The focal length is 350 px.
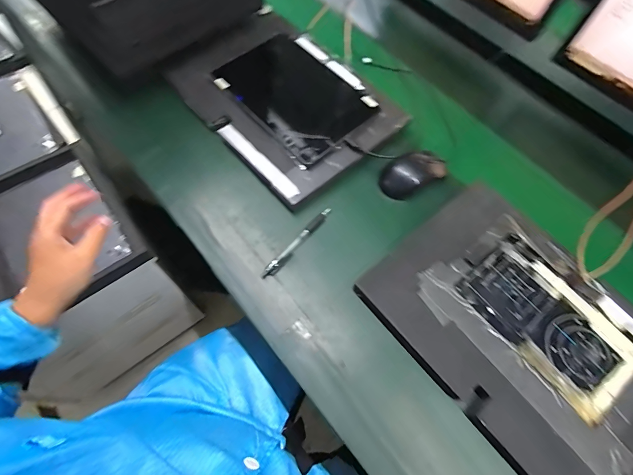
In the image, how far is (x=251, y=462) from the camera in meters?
0.412

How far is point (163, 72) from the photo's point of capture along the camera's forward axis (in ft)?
1.938

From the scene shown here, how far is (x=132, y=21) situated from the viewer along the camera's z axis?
0.483 metres

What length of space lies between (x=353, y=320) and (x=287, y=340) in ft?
0.295

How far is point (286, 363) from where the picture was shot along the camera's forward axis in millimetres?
439

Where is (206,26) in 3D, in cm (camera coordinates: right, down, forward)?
(-17.8, -34.2, 56.2)

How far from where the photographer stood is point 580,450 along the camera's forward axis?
0.380m

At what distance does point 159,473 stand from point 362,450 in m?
0.213

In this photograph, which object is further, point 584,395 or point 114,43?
point 114,43

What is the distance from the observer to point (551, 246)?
0.489 metres

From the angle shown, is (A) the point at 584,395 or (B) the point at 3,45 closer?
(A) the point at 584,395

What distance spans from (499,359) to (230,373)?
40.4cm

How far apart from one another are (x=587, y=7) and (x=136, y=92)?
0.757 meters

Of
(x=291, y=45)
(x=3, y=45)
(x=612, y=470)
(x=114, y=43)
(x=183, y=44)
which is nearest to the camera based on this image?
(x=612, y=470)

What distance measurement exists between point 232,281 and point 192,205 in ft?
0.456

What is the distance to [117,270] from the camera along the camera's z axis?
56.7cm

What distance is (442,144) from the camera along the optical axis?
23.00 inches

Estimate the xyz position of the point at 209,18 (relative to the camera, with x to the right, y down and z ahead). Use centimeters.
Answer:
(-17.0, -34.6, 54.8)

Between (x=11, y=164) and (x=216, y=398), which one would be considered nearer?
(x=216, y=398)

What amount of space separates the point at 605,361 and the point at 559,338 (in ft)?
0.183

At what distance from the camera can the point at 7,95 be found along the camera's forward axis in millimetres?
697

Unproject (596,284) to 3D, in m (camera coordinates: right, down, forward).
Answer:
(0.374, 0.063, 0.462)

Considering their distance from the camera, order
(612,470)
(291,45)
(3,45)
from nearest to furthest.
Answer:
(612,470)
(291,45)
(3,45)
